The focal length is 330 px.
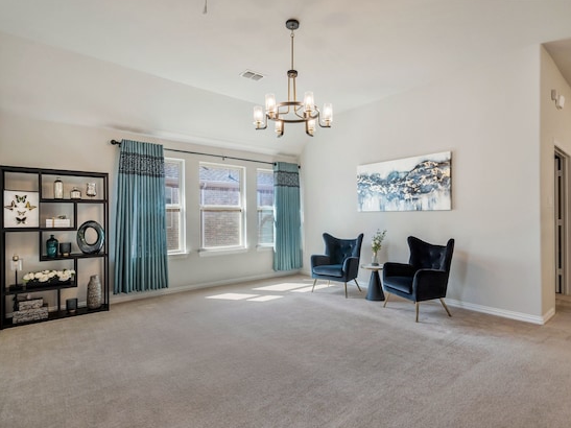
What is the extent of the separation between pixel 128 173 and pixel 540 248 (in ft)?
17.7

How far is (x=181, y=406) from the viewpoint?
2.19 meters

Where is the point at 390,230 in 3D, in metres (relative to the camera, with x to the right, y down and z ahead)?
(1.67, 0.26, 5.17)

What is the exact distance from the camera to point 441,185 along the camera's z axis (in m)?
4.51

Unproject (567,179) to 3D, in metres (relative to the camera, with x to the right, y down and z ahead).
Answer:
(4.25, -0.53, 4.86)

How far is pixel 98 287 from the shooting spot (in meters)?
4.55

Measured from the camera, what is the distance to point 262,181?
6703 millimetres

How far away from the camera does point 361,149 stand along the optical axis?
5.64 metres

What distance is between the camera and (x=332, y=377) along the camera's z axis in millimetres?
2533

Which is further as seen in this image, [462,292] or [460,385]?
[462,292]

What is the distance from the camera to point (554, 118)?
13.5 ft

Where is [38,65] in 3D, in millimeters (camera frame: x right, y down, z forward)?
(-2760, -1661, 3825)

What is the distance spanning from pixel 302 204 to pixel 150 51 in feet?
13.2

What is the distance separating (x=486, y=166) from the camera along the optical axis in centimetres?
409

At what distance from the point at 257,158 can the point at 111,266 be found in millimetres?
3182

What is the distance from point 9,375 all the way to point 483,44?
17.8 ft

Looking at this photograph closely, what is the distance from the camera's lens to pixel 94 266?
15.6 feet

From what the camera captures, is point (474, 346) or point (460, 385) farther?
point (474, 346)

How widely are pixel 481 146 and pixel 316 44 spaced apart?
243 centimetres

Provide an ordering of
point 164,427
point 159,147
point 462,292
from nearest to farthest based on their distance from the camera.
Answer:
point 164,427 → point 462,292 → point 159,147

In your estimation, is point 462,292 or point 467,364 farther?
point 462,292

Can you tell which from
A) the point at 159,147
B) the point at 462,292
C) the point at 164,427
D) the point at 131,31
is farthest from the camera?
the point at 159,147

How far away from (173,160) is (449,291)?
4.67 meters
